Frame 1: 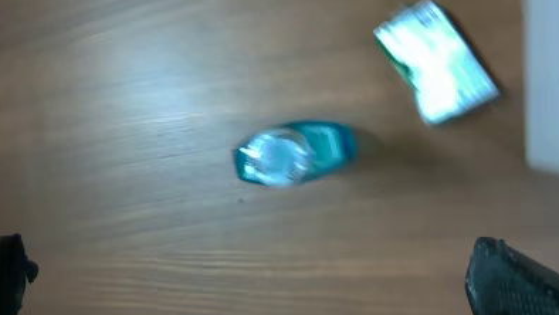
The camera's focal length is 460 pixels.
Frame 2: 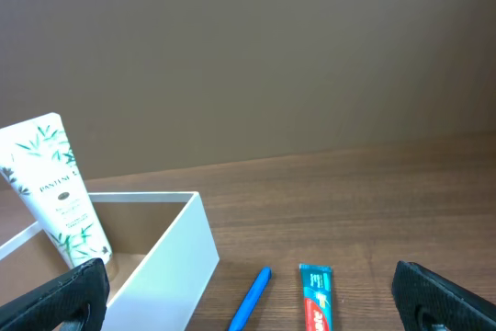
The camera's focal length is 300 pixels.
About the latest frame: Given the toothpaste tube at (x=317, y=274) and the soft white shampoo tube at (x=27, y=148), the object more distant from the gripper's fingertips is the soft white shampoo tube.
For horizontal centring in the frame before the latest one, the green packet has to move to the left.
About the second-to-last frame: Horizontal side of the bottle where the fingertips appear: left
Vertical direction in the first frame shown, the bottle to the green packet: up.
